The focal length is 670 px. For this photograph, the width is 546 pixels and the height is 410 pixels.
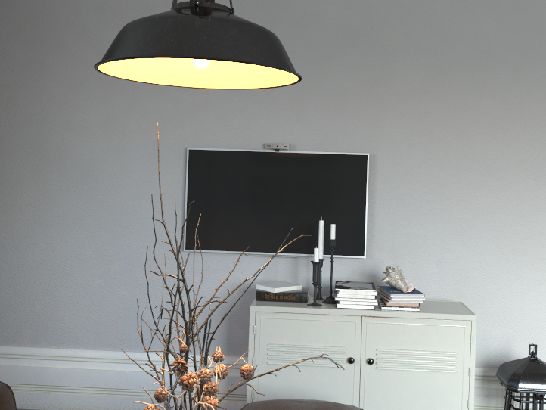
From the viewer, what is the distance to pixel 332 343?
3432mm

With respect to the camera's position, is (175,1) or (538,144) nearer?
(175,1)

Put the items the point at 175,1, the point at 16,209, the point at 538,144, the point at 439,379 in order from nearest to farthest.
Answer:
1. the point at 175,1
2. the point at 439,379
3. the point at 538,144
4. the point at 16,209

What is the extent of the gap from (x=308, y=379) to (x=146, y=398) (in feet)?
3.64

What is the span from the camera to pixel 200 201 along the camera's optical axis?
395 centimetres

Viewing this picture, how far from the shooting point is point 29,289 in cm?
410

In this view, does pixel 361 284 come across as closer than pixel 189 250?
Yes

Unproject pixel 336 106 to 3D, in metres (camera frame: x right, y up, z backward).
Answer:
(0.37, 0.58, -3.90)

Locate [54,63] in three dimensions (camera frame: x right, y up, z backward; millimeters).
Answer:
(-1302, 844, -4028)

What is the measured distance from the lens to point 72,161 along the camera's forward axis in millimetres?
4043

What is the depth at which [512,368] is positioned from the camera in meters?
3.45

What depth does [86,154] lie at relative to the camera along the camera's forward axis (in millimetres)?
4031

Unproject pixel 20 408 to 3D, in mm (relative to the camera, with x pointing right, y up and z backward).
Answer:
(-1489, -1199, -4078)

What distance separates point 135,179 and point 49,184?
20.5 inches

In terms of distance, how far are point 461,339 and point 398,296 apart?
1.24 ft

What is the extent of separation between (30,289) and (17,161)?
2.52 ft

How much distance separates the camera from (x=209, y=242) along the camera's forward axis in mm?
3952

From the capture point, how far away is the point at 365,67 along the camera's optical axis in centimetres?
387

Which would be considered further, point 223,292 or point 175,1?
point 223,292

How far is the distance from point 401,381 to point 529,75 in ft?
6.17

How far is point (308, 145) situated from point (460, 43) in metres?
1.06

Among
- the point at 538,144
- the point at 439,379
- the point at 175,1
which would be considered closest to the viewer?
the point at 175,1

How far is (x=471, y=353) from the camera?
337cm
